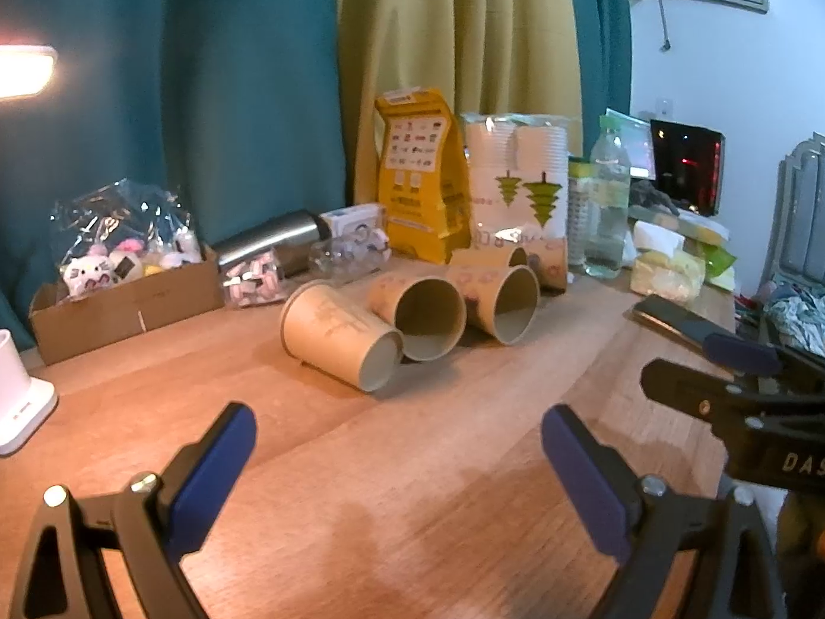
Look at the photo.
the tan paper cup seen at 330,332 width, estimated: 5.8 centimetres
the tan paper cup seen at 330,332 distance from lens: 26.6 centimetres
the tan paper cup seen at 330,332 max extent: 10.1 centimetres
